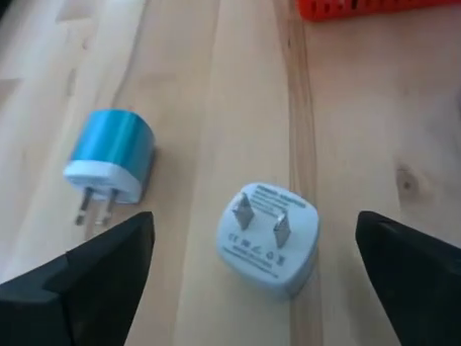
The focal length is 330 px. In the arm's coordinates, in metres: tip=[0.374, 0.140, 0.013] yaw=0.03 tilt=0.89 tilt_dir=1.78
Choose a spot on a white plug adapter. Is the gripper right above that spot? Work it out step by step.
White plug adapter: pixel (269, 238)
Where the gripper would land: (257, 224)
Error right in the image ≈ 0.004 m
Error up in the image ≈ -0.006 m
Image right, in the arm's axes = (cos(yaw), sin(yaw)) = (cos(0.03), sin(0.03)) = (1.000, 0.030)
Image up, in the arm's axes = (-sin(yaw), cos(yaw)) = (-0.030, 1.000)
Move = error right * image right + error up * image up = 0.004 * (1.000, 0.030) + (-0.006) * (-0.030, 1.000) = (0.004, -0.006) m
New position = tip + move = (0.374, 0.140) + (0.004, -0.006) = (0.378, 0.134) m
Distance to move = sqrt(0.004^2 + (-0.006)^2) = 0.007 m
Lined up (within 0.02 m)? 0.007 < 0.02, so yes
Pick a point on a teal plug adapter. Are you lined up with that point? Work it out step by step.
Teal plug adapter: pixel (111, 159)
Where the gripper would land: (257, 224)
Error right in the image ≈ -0.060 m
Error up in the image ≈ 0.033 m
Image right, in the arm's axes = (cos(yaw), sin(yaw)) = (cos(0.03), sin(0.03)) = (1.000, 0.030)
Image up, in the arm's axes = (-sin(yaw), cos(yaw)) = (-0.030, 1.000)
Move = error right * image right + error up * image up = -0.060 * (1.000, 0.030) + 0.033 * (-0.030, 1.000) = (-0.061, 0.031) m
New position = tip + move = (0.374, 0.140) + (-0.061, 0.031) = (0.313, 0.171) m
Distance to move = sqrt((-0.061)^2 + 0.031^2) = 0.068 m
Lined up (within 0.02 m)? 0.068 >= 0.02, so no
